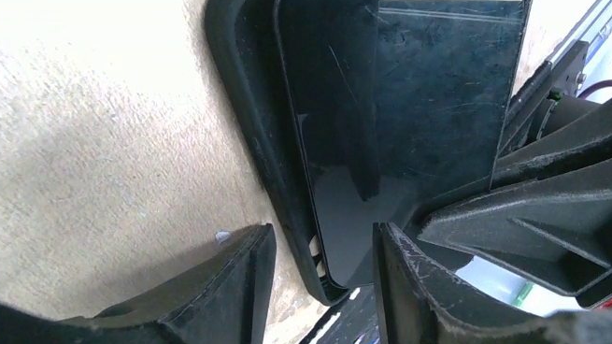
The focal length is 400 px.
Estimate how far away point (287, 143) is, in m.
0.133
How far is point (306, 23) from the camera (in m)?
0.104
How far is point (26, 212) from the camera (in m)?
0.089
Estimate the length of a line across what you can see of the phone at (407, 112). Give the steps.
Actual span ≈ 6.9 cm
Endpoints: (295, 131), (509, 95)
Span in pixels = √((509 − 295)² + (131 − 95)²) = 217 px
